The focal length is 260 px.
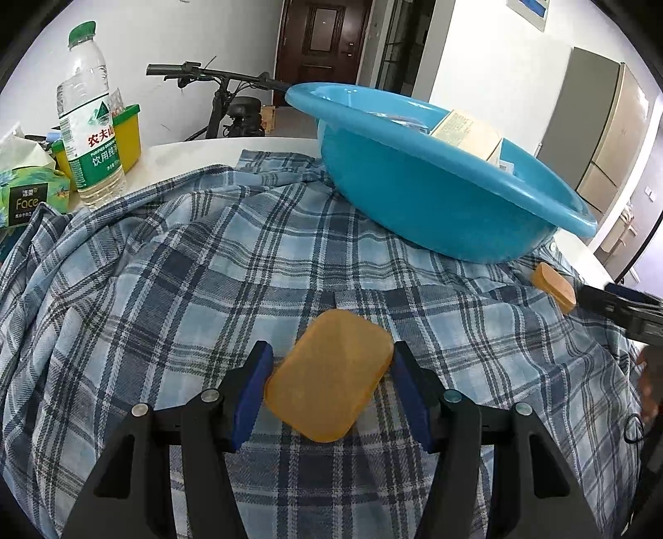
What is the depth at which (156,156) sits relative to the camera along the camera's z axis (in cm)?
27.8

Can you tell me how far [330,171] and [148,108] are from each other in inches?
37.71

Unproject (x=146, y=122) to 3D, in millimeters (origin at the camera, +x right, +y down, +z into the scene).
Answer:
(-689, -587, 628)

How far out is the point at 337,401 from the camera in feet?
0.314

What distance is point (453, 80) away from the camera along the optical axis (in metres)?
0.951

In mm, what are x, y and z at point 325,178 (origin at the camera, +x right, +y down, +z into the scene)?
(-5, -104, 247)

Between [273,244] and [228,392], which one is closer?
[228,392]

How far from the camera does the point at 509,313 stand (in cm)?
15.0

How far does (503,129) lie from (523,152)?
4.653 ft

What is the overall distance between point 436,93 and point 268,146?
4.241 ft

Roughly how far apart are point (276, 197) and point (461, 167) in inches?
5.76

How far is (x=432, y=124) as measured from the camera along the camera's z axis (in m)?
0.318

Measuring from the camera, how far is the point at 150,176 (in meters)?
0.240

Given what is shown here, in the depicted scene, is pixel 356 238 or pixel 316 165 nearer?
pixel 356 238

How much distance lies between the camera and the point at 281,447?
0.096 meters

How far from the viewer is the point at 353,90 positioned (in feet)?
0.895

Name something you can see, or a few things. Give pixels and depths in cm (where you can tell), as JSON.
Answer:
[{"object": "orange soap-shaped block", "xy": [329, 375], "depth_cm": 10.2}, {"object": "water bottle", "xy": [89, 120]}, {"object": "yellow-green tub", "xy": [124, 137]}, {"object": "plaid shirt", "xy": [206, 290], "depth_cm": 14.1}, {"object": "tissue box", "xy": [25, 194]}, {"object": "bicycle", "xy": [232, 103]}]

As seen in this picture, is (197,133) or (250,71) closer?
(197,133)
